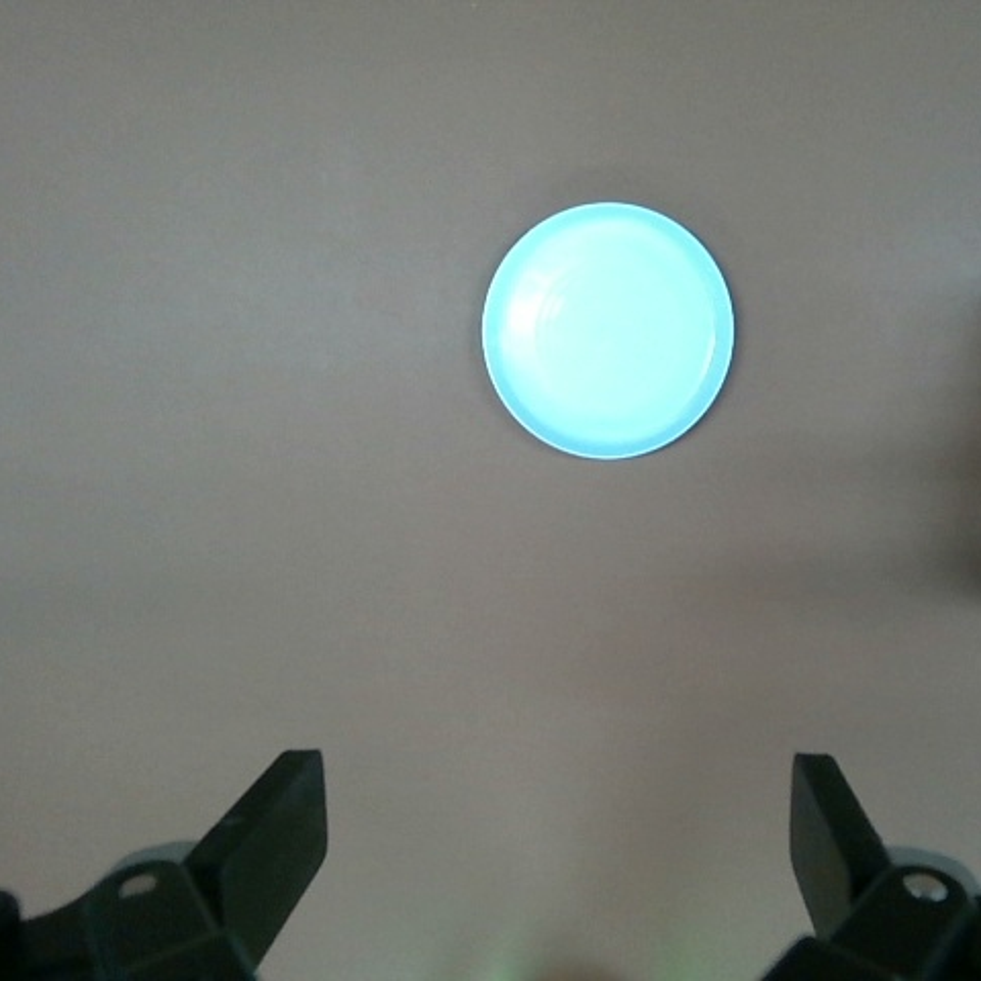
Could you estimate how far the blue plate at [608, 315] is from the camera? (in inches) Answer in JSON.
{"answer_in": 23.2}
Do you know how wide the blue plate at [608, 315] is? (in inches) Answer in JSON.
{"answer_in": 7.3}
